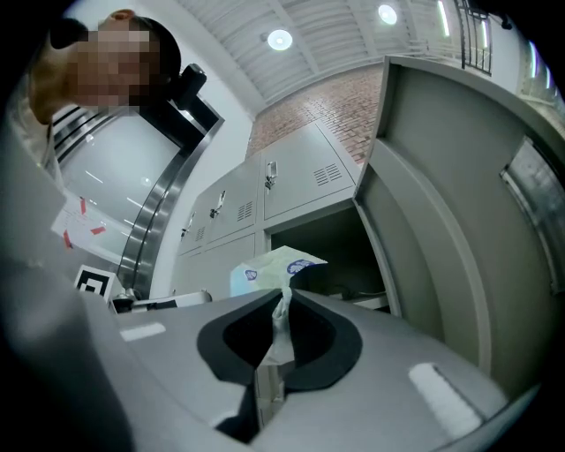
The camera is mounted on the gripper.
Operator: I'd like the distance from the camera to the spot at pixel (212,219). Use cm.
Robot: 54.6
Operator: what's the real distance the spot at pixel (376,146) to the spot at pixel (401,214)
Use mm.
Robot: 101
